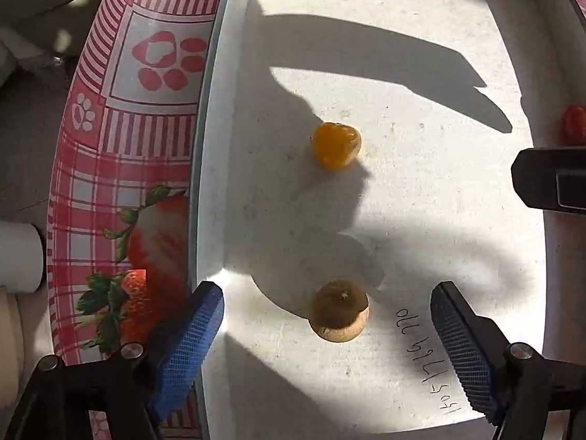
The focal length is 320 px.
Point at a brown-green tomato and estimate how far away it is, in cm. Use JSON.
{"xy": [340, 311], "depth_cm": 11.8}
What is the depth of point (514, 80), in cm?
15.4
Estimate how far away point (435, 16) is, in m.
0.164
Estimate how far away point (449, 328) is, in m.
0.096
